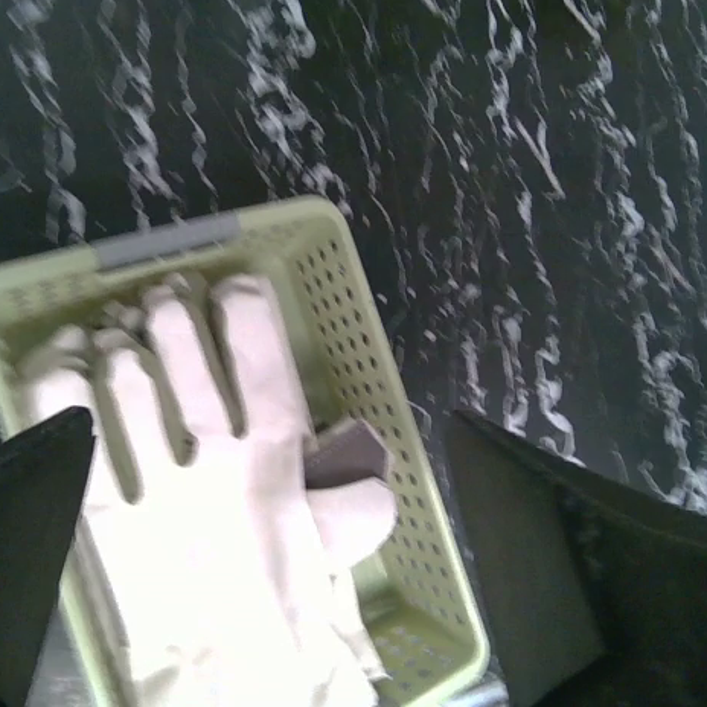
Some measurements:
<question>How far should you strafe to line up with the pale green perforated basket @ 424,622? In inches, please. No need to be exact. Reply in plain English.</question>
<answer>Lining my fingers up with the pale green perforated basket @ 424,622 takes a sideways move of 4 in right.</answer>
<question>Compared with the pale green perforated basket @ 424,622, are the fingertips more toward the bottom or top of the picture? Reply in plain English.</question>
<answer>The fingertips are closer to the top edge than the pale green perforated basket @ 424,622.</answer>
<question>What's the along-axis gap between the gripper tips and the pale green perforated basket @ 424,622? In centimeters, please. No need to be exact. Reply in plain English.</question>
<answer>Along where the gripper points, the separation between its tips and the pale green perforated basket @ 424,622 is 3 cm.</answer>
